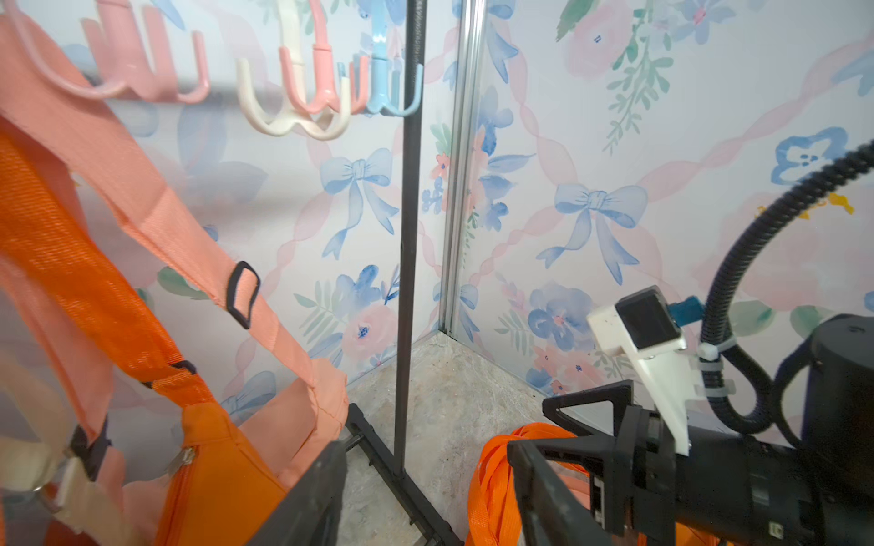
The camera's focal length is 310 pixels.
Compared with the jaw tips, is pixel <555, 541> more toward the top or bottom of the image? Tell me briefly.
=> Pixel <555, 541> is closer to the bottom edge than the jaw tips.
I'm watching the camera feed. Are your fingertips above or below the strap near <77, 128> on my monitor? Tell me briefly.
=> In the picture, the fingertips are below the strap near <77, 128>.
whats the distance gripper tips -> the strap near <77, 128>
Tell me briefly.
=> 19.5 cm from the fingertips.
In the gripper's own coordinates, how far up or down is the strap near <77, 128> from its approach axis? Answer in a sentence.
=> Shift 8.3 cm up.
